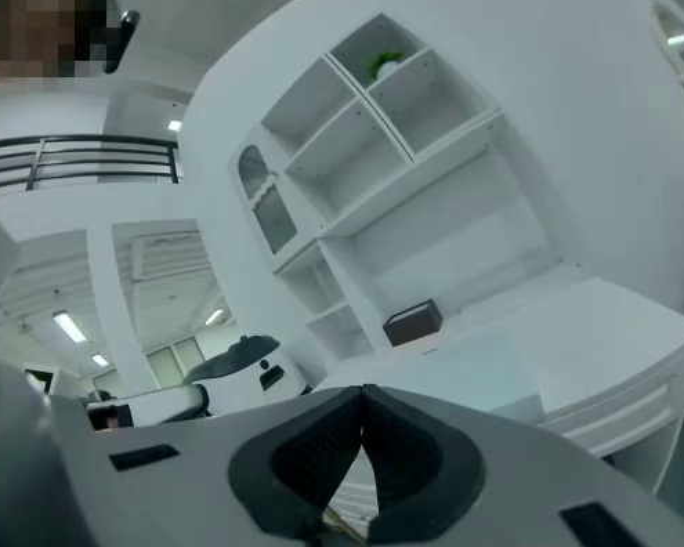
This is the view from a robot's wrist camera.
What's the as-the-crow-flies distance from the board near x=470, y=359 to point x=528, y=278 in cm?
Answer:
53.3 cm
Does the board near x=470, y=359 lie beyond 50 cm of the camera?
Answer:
No
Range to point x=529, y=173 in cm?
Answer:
43.4 cm
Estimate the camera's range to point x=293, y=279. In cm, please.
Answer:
92.0 cm
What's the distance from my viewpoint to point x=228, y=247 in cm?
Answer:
147.6 cm
